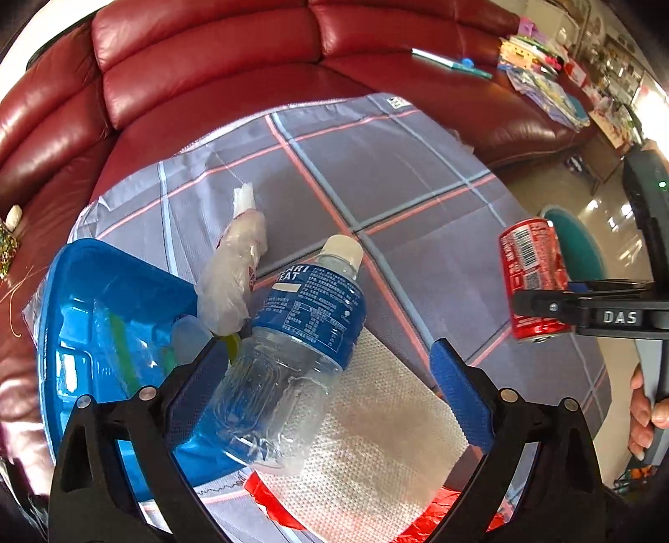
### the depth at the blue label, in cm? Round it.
about 14 cm

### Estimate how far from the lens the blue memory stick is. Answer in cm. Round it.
can't see any blue memory stick

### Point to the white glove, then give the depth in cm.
no white glove in this image

